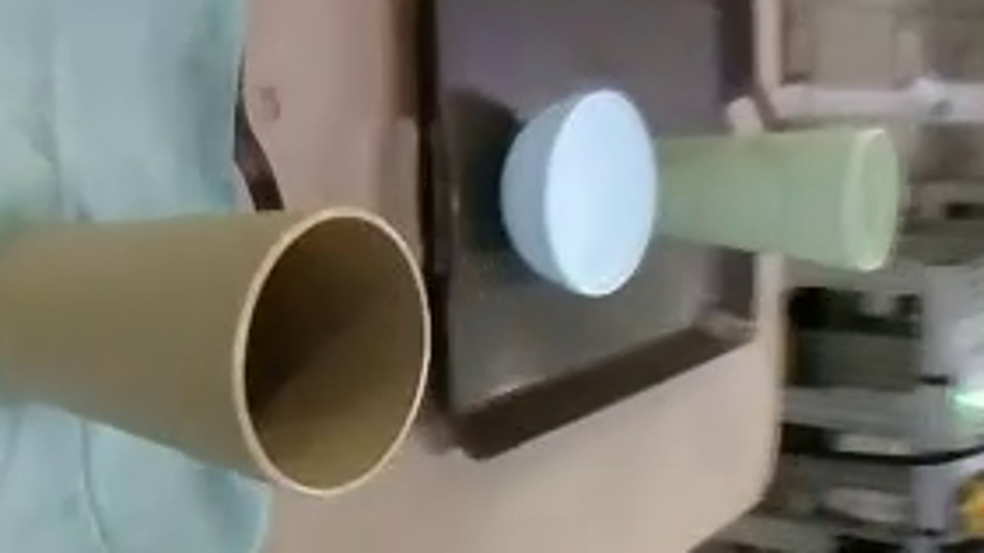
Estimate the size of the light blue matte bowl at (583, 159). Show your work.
Actual size ≈ 11.0 cm
Opposite edges: (579, 96), (579, 292)
Size in pixels = 292 - 96 = 196 px
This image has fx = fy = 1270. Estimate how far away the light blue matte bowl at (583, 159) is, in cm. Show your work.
Depth = focal length * actual size / size in pixels = 1270 * 11.0 / 196 = 71.3 cm
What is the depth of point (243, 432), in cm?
34.1
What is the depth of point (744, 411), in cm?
99.7
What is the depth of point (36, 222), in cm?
46.9
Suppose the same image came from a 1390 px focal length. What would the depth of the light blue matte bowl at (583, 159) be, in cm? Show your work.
Depth = focal length * actual size / size in pixels = 1390 * 11.0 / 196 = 78.0 cm
